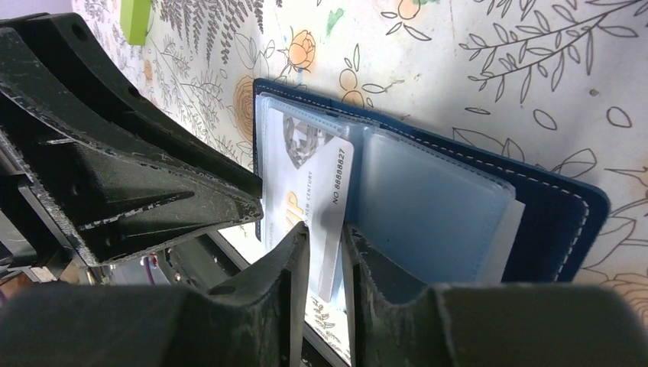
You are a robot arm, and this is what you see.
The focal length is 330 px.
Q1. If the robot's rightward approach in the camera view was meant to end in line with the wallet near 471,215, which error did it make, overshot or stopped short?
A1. Stopped short.

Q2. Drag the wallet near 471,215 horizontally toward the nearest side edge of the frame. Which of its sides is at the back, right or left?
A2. Left.

